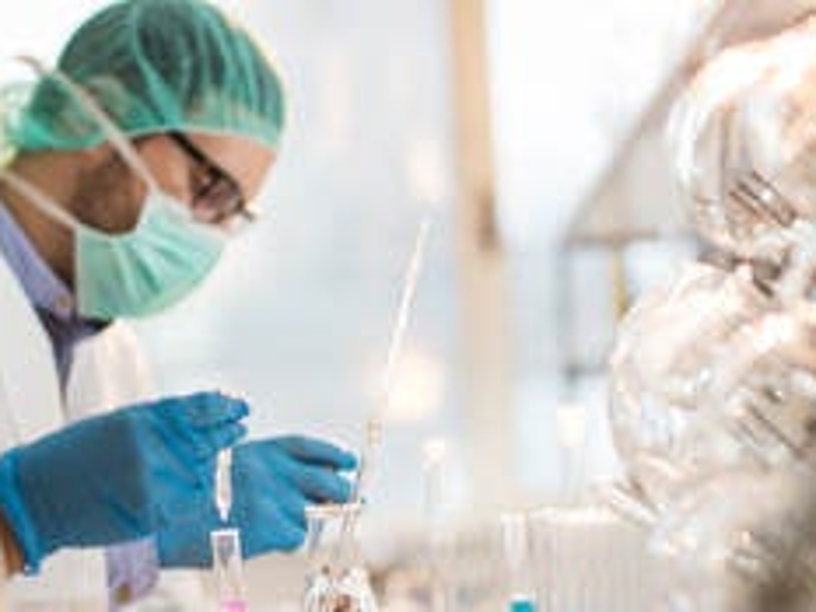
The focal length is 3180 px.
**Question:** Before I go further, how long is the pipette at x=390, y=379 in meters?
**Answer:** approx. 0.28 m

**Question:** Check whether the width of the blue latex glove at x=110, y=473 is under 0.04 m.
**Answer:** no

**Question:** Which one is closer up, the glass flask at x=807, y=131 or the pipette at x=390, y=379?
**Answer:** the glass flask

